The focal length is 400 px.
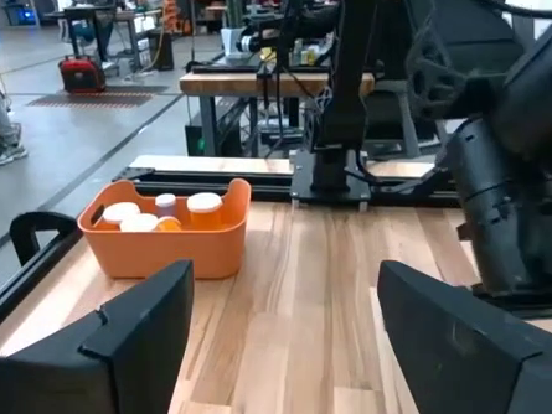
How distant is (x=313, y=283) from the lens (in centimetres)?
48.3

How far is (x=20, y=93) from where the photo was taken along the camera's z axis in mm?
4665

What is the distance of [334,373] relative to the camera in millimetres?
371

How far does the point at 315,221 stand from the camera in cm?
60.8

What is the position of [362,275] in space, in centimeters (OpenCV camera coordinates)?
(10.5, 8.4, 49.4)

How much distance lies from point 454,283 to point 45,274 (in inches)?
19.84

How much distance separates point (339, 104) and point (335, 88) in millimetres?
24

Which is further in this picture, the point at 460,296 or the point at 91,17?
the point at 91,17

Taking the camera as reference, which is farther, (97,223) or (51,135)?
(51,135)

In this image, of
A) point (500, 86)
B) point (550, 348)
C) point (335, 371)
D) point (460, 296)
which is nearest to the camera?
point (550, 348)

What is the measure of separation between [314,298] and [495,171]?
0.861 feet

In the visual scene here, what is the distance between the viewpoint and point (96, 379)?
53 mm

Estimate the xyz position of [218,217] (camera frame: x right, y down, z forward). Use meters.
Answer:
(-0.077, 0.014, 0.539)

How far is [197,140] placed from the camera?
210.4cm

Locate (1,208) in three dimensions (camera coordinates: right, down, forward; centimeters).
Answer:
(-167.2, 1.2, 235.5)

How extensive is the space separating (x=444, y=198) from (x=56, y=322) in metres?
0.558

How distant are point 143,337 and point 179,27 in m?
5.963

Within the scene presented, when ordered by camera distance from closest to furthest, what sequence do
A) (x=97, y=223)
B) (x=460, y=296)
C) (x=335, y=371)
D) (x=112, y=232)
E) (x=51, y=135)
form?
(x=460, y=296), (x=335, y=371), (x=112, y=232), (x=97, y=223), (x=51, y=135)

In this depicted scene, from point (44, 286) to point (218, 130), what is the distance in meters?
1.411

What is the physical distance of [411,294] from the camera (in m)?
0.089

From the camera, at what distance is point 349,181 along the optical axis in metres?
0.664

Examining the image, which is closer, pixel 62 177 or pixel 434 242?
pixel 434 242

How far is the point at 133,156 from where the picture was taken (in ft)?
9.908
